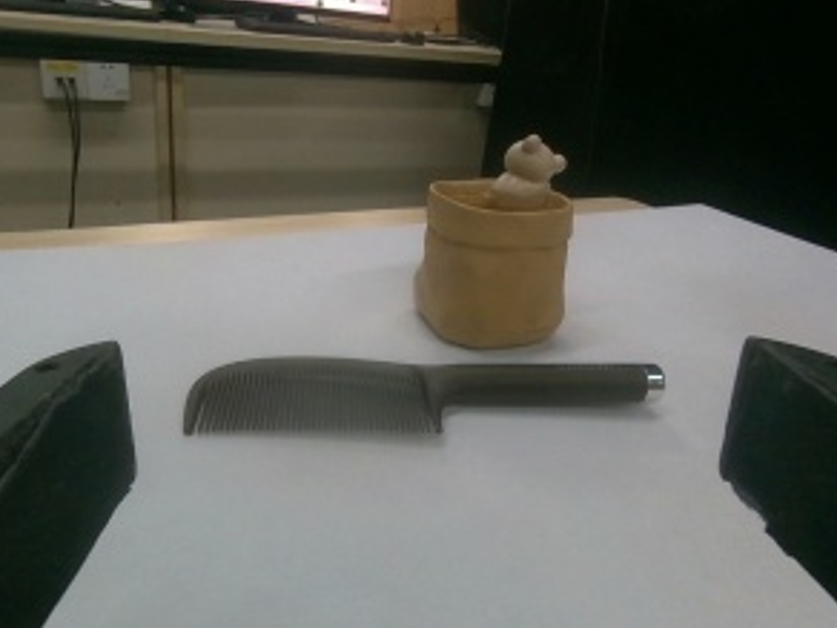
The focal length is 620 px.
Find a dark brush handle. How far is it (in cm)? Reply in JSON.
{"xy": [462, 385], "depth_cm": 28.3}
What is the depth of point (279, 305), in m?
0.359
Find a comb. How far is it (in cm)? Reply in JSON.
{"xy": [273, 394], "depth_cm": 27.1}
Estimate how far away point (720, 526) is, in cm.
23.5
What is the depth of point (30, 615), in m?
0.067
